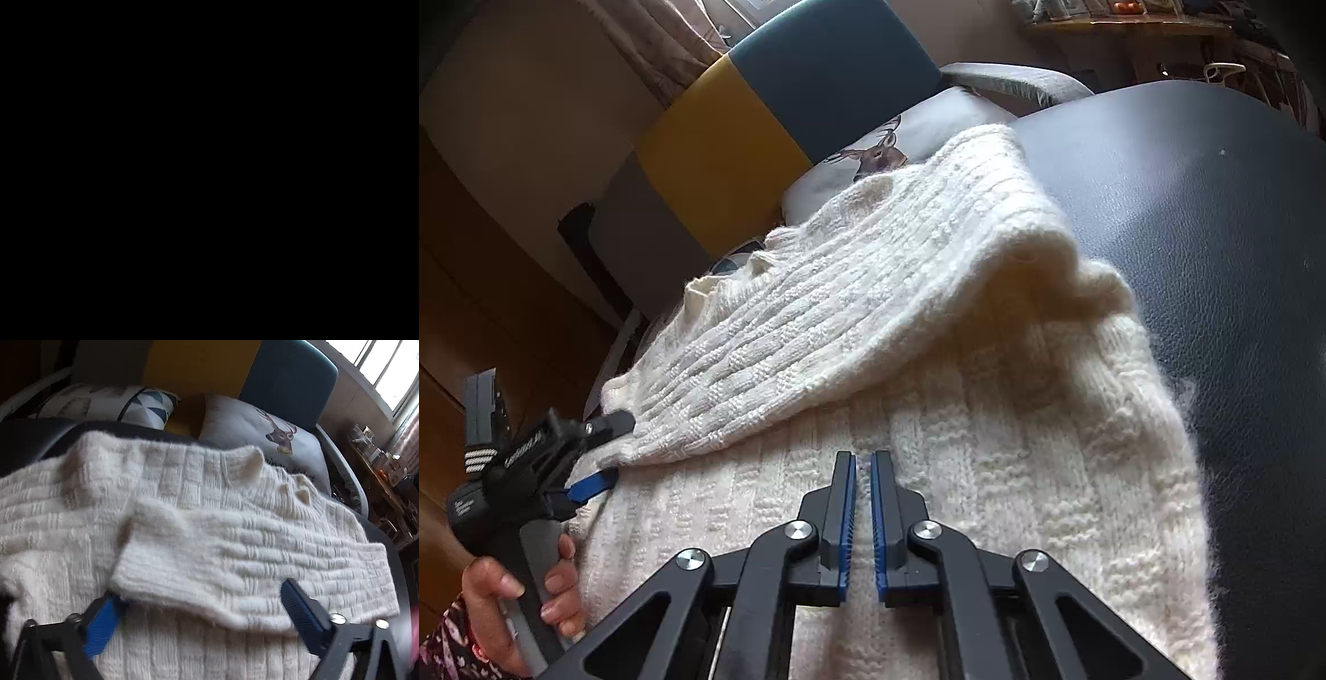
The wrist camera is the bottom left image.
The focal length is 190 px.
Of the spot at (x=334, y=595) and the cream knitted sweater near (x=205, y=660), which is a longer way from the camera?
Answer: spot at (x=334, y=595)
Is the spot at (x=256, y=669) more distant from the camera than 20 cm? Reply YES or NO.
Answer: NO
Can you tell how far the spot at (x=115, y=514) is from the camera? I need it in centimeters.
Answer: 12.5
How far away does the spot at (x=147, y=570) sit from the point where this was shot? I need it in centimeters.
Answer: 10.7
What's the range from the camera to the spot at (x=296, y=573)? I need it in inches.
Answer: 6.0
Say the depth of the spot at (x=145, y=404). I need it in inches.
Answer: 17.6
